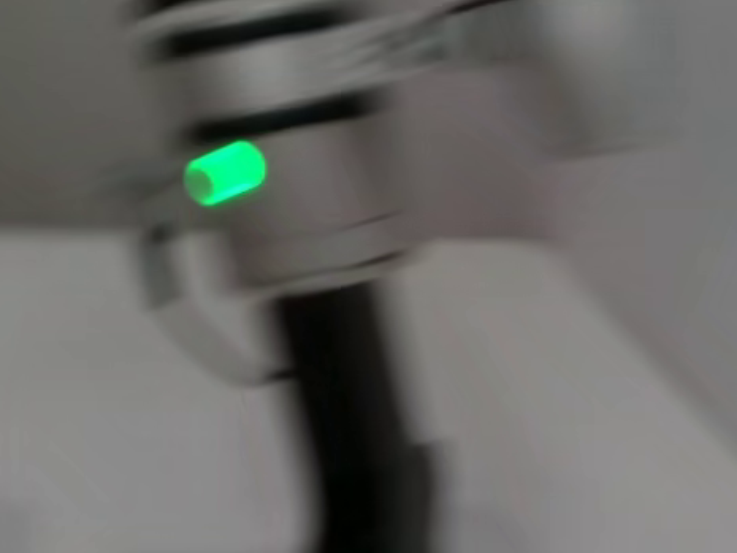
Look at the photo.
camera-to-spot at pixel <435, 343> distance ... 24.2 in
measured depth of the spot at pixel <157, 366> ... 21.4 in
camera proximity the spot at pixel <669, 523> vs the spot at pixel <38, 106> ... the spot at pixel <669, 523>
larger camera distance the spot at pixel <447, 266> or the spot at pixel <268, 479> ... the spot at pixel <447, 266>
